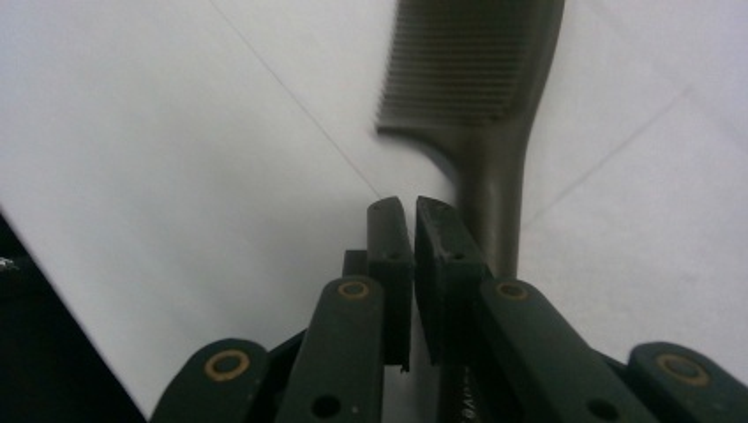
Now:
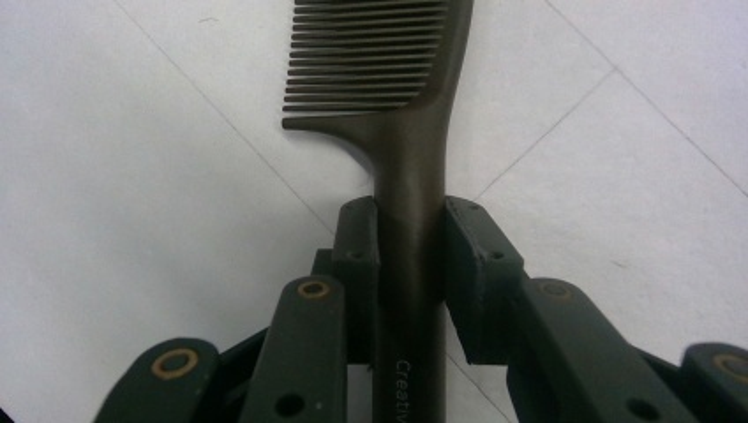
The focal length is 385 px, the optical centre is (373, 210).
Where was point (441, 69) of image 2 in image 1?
[525, 91]
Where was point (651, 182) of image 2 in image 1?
[723, 199]
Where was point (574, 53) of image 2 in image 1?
[647, 76]
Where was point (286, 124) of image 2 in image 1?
[379, 132]
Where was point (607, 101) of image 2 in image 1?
[679, 121]
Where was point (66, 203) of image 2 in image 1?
[182, 195]
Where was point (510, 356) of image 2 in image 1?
on the gripper
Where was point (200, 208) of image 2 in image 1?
[296, 204]
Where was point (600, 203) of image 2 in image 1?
[669, 217]
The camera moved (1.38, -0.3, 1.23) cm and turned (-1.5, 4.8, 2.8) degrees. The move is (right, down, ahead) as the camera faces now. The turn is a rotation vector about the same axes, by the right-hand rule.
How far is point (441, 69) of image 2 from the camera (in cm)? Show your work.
Same point in image 1: (525, 91)
Lens distortion: small
With the camera's turn undone = (525, 91) rotated by (1.5, -4.8, -2.8) degrees = (484, 77)
Parallax in x = 484 - 441 = 43 px
Pixels from centre = 484 - 373 = 111 px
Depth = (focal length × move right - pixels from centre × move ahead) / parallax = (385 × 1.38 - 111 × 1.23) / 43 = (531.3 - 136.53) / 43 = 394.77 / 43 = 9.2 cm
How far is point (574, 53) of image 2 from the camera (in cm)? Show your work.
Same point in image 1: (647, 76)
Lens distortion: small
With the camera's turn undone = (647, 76) rotated by (1.5, -4.8, -2.8) degrees = (597, 60)
Parallax in x = 597 - 574 = 23 px
Pixels from centre = 597 - 373 = 224 px
Depth = (focal length × move right - pixels from centre × move ahead) / parallax = (385 × 1.38 - 224 × 1.23) / 23 = (531.3 - 275.52) / 23 = 255.78 / 23 = 11.1 cm
